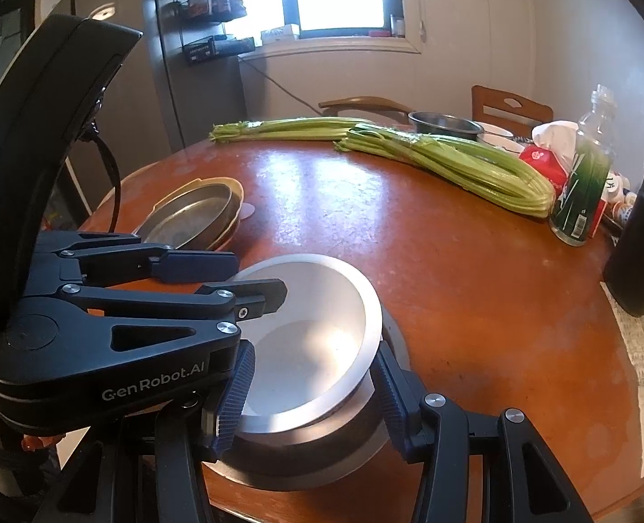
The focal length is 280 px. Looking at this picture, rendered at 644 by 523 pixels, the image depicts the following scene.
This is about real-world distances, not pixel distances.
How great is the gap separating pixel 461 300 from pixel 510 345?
0.203 ft

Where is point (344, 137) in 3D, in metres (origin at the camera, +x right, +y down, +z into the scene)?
(0.048, -0.261, 0.542)

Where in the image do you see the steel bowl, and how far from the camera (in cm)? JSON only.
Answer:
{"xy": [319, 453], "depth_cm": 10.8}

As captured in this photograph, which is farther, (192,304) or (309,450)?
(309,450)

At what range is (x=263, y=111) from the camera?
4.451 feet

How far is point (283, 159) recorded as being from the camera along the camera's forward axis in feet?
1.630

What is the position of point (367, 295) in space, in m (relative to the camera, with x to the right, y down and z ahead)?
(0.022, 0.016, 0.131)

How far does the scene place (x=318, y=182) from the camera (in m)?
0.411

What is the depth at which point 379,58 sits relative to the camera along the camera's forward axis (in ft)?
3.466

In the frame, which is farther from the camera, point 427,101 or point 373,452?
point 427,101

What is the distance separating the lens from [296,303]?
166 millimetres

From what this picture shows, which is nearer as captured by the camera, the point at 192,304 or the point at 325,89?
the point at 192,304

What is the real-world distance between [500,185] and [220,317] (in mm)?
391

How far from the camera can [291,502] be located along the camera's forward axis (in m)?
0.118

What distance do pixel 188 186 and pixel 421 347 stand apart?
0.327 meters

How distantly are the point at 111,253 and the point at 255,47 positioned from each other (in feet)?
4.535

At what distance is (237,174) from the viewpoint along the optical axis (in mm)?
461

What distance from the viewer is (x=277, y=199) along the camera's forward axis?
14.92 inches
